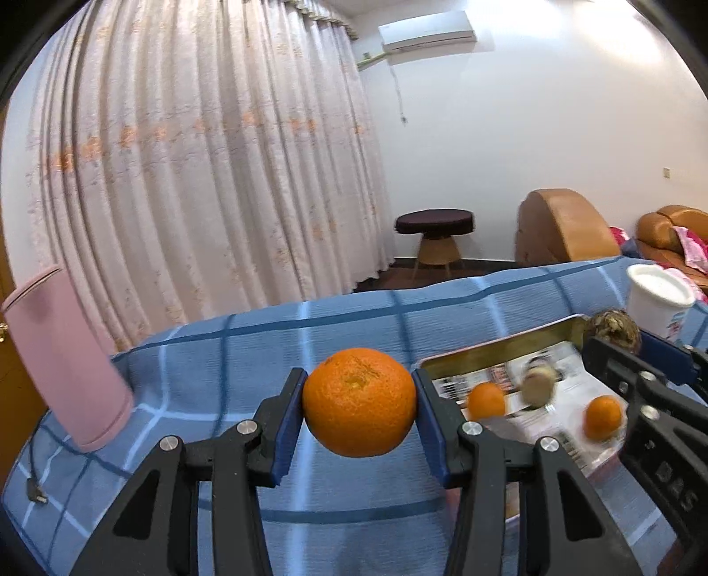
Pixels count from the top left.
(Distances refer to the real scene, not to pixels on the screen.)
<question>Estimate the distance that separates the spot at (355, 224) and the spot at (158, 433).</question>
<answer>approximately 196.4 centimeters</answer>
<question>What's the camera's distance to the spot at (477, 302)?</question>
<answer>approximately 28.1 centimeters</answer>
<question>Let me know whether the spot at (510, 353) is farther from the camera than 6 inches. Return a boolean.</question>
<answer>true</answer>
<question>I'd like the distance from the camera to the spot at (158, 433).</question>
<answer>approximately 22.6 centimeters</answer>
